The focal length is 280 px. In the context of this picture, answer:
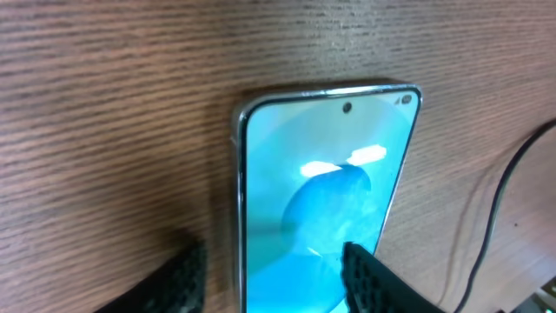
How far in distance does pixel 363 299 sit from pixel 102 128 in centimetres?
8.2

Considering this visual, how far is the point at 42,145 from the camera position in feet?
0.208

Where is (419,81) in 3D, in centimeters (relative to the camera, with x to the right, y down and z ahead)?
(5.6, -3.0, 11.1)

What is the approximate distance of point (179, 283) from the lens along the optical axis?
0.071m

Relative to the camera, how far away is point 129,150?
2.86 inches

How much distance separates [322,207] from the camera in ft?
0.339

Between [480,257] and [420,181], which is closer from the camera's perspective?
[420,181]

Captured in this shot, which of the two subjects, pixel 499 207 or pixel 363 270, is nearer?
pixel 363 270

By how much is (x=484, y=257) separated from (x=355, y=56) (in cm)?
27.2

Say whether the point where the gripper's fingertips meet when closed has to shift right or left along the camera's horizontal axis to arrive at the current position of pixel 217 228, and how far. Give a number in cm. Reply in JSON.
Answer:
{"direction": "left", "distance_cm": 2.0}

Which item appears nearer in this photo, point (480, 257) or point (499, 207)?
point (499, 207)

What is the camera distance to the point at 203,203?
90mm

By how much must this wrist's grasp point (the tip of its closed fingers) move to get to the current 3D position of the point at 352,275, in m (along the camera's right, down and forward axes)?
(0.025, 0.004, -0.006)

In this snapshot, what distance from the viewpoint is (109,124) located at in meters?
0.068

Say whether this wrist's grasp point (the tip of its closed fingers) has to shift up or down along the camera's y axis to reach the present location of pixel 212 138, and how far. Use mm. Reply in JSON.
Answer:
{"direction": "up", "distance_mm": 39}

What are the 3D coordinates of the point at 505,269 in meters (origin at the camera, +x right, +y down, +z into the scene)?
(0.268, 0.133, 0.329)

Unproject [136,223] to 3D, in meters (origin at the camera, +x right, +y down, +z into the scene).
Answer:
(-0.042, 0.019, 0.082)

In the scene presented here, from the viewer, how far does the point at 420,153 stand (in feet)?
0.442

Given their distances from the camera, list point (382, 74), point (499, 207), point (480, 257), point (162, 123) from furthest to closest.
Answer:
1. point (480, 257)
2. point (499, 207)
3. point (382, 74)
4. point (162, 123)

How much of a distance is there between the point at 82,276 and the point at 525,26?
201mm

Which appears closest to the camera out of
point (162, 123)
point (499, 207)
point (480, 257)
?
point (162, 123)

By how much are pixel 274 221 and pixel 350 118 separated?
0.042 meters

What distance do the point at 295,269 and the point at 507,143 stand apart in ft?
0.524

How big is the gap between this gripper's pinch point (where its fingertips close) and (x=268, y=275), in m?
0.018

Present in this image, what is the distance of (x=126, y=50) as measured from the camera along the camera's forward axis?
6.3cm

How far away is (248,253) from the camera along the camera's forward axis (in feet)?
0.324

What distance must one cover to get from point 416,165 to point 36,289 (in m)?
0.151
